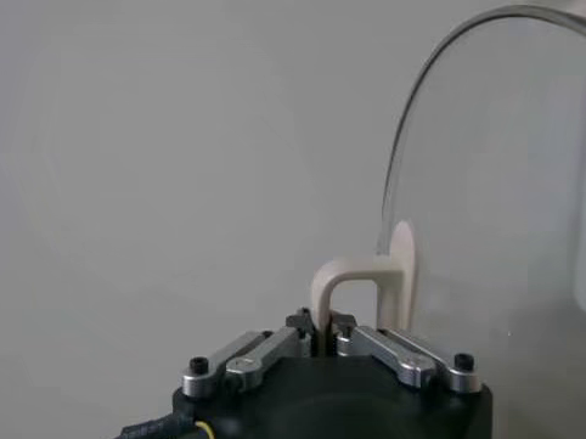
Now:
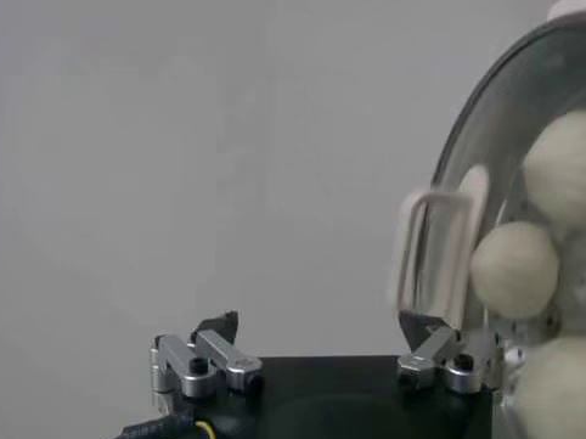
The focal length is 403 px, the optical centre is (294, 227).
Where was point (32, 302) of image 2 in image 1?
[81, 102]
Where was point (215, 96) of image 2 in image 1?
out of view
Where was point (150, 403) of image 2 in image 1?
[216, 175]
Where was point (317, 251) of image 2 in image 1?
out of view
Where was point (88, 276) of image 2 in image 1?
[119, 59]
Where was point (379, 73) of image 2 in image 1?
out of view
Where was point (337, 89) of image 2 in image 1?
out of view
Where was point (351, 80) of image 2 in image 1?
out of view
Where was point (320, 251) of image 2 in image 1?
out of view
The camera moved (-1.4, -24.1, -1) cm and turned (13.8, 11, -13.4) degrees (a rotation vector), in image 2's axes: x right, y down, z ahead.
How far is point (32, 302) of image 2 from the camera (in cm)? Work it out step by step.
Same point in image 1: (81, 102)
Lens distortion: small
With the camera's turn undone = (81, 102) rotated by (-13.8, -11, 13.4) degrees = (15, 137)
Disparity in y = 137 - 302 = -165 px
Pixels from centre = 137 - 227 = -90 px
Depth = (focal length * move down - pixels from centre * move ahead) / disparity = (403 * (-24.1) - (-90) * (-1)) / (-165) = (-9712.3 - 90) / (-165) = -9802.3 / (-165) = 59.4 cm
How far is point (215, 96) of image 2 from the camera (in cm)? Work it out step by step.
Same point in image 1: out of view, so can't triangulate
Estimated depth ≈ 54.9 cm
